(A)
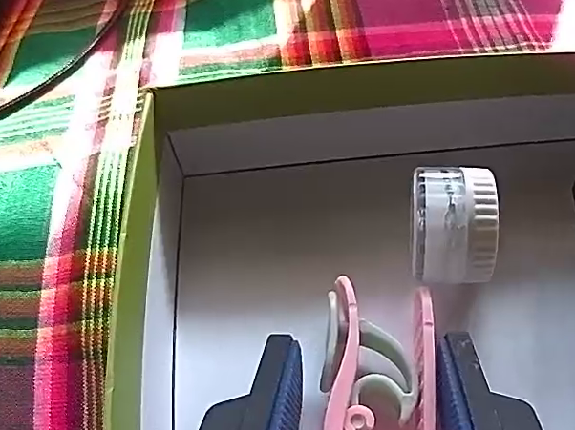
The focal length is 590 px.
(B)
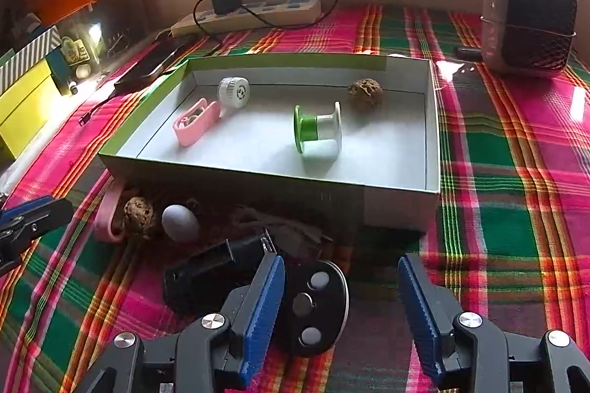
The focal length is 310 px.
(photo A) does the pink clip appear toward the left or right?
right
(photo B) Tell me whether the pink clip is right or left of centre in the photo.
left
